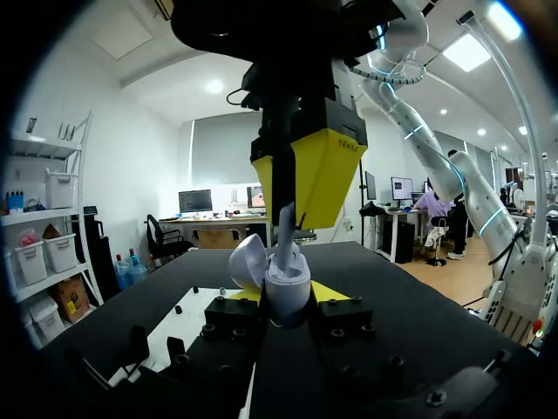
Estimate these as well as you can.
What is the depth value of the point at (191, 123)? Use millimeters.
2727 millimeters
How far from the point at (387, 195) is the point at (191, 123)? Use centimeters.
365.6 centimeters
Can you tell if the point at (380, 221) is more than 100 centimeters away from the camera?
yep
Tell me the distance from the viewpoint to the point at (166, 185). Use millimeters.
2447 millimeters
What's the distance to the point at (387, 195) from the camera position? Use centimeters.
271.3 centimeters
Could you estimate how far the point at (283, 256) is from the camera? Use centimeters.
9.0 centimeters
